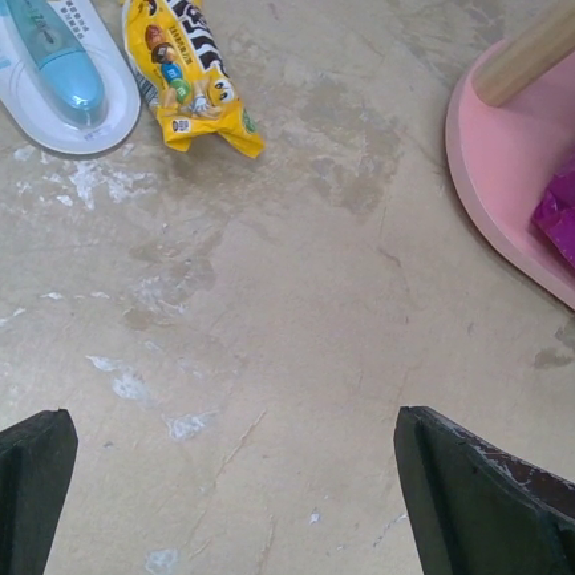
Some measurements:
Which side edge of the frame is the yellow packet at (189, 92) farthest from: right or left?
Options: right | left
right
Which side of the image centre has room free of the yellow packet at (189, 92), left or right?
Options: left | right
right
